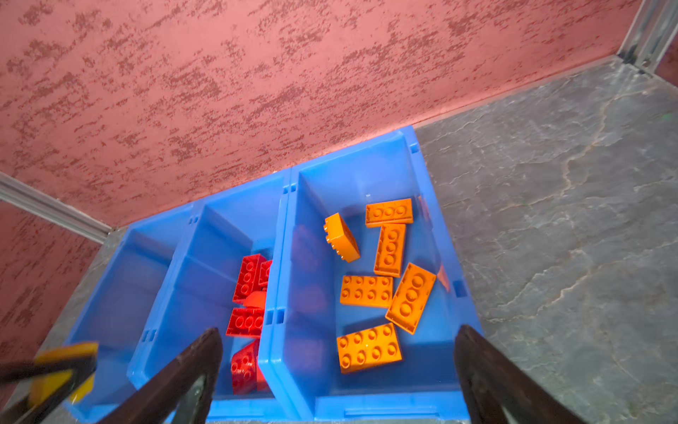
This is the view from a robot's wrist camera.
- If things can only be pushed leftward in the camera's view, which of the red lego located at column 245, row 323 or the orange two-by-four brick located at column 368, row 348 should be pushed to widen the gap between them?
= the red lego
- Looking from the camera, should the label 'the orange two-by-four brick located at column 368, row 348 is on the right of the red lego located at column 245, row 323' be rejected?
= no
